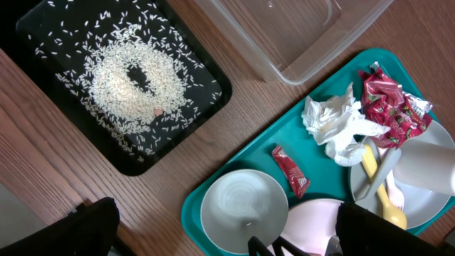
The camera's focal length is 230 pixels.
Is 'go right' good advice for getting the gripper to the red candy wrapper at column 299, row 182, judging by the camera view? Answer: yes
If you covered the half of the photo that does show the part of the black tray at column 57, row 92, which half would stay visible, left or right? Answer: right
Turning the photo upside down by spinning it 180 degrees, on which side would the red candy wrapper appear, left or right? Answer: left
